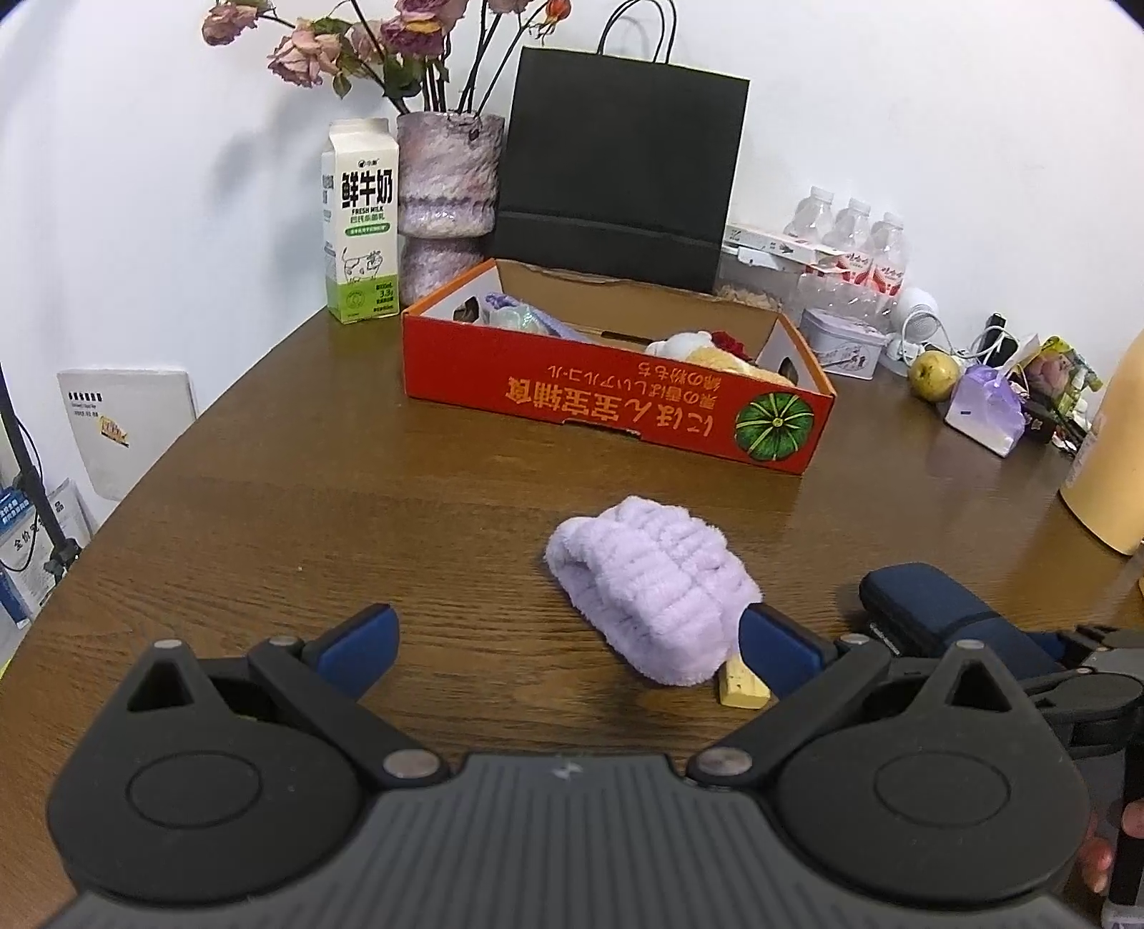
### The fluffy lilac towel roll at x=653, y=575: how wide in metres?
0.081 m or so.

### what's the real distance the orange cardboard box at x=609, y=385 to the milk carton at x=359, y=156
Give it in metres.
About 0.368 m, straight-line.

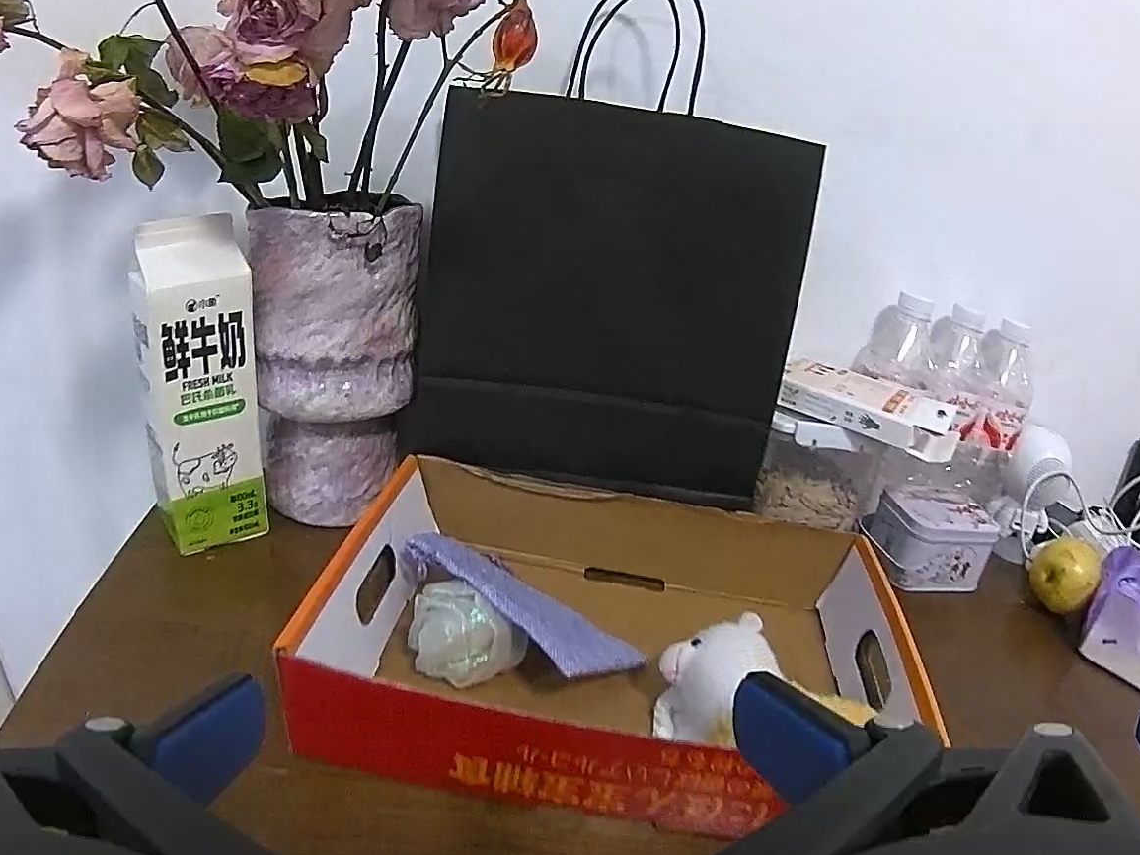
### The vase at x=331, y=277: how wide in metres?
0.109 m or so.

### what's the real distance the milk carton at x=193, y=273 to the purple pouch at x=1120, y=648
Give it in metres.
About 0.755 m, straight-line.

